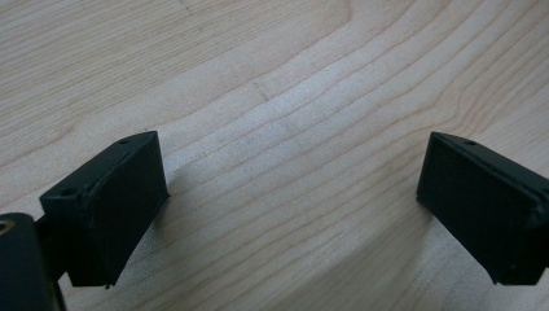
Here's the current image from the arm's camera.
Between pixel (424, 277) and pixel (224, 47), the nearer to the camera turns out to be pixel (424, 277).
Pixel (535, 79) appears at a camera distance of 0.124 meters.
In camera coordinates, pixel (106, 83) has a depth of 0.123 meters.
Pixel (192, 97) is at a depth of 0.121 meters.
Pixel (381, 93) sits 0.121 meters from the camera.
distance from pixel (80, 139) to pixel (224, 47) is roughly 0.073 meters
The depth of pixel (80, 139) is 0.113 meters.
